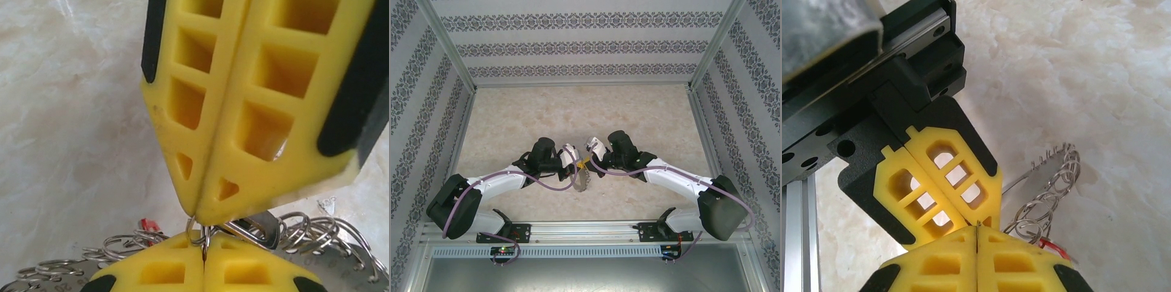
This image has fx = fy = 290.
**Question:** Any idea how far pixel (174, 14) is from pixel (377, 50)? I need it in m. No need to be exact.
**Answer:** 0.04 m

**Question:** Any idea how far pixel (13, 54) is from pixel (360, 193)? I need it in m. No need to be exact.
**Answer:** 0.38 m

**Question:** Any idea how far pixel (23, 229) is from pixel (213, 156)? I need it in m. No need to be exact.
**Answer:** 0.21 m

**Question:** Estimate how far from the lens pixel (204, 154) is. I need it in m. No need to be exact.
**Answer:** 0.06 m

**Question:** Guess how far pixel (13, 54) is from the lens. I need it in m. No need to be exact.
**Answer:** 0.32 m

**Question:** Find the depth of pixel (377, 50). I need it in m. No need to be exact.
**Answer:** 0.04 m

